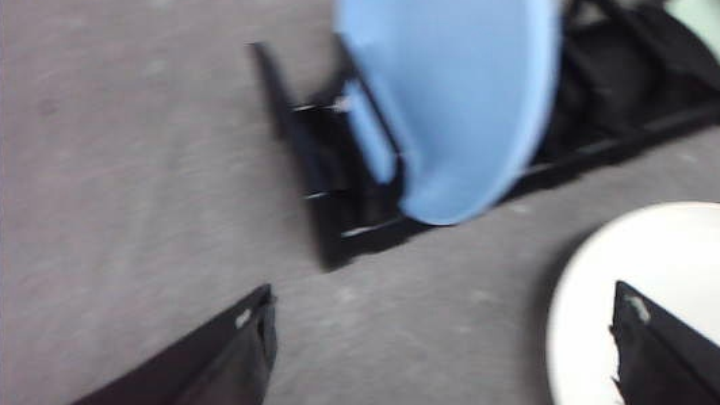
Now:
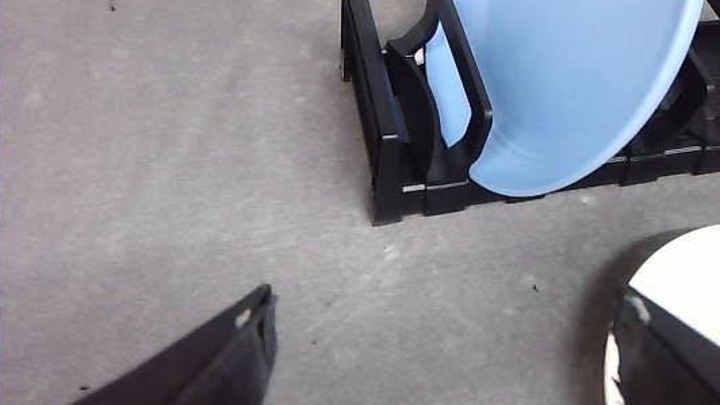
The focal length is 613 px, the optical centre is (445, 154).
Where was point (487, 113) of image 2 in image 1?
[403, 153]
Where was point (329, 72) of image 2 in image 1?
[263, 133]
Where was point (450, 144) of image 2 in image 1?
[379, 184]
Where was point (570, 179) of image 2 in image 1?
[484, 203]
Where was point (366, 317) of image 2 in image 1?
[331, 360]
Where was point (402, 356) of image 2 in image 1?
[370, 390]
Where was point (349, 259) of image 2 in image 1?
[308, 309]
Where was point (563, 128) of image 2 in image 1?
[477, 153]
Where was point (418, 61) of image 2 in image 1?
[338, 110]
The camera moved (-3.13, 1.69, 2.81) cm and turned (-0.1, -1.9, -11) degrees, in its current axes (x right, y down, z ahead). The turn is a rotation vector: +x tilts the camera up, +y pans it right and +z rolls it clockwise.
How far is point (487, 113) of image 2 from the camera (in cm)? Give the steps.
In image 1: (403, 153)
Lens distortion: small
With the camera's turn undone = (403, 153) rotated by (0.1, 1.9, 11) degrees = (424, 146)
Disparity in x = 424 - 487 = -63 px
Pixels from centre = 424 - 445 = -21 px
Depth = (focal length · move right - pixels from centre · move ahead) / disparity = (613 · (-3.13) - (-21) · 2.81) / (-63) = (-1918.69 - (-59.01)) / (-63) = -1859.68 / (-63) = 29.5 cm
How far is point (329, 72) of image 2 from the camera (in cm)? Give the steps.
In image 1: (263, 133)
Lens distortion: small
With the camera's turn undone = (263, 133) rotated by (0.1, 1.9, 11) degrees = (292, 100)
Disparity in x = 292 - 329 = -37 px
Pixels from centre = 292 - 445 = -153 px
Depth = (focal length · move right - pixels from centre · move ahead) / disparity = (613 · (-3.13) - (-153) · 2.81) / (-37) = (-1918.69 - (-429.93)) / (-37) = -1488.76 / (-37) = 40.2 cm
